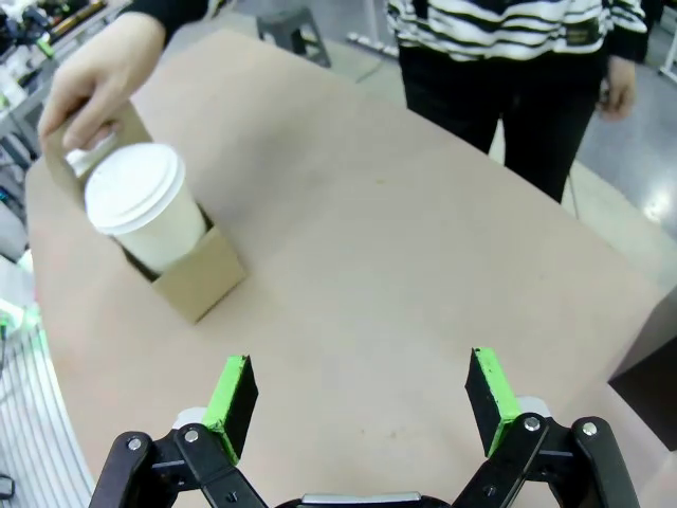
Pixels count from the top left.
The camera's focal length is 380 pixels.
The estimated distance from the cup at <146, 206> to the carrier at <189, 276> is 100 mm.
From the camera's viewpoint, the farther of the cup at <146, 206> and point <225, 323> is point <225, 323>.
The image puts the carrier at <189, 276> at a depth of 353 mm.
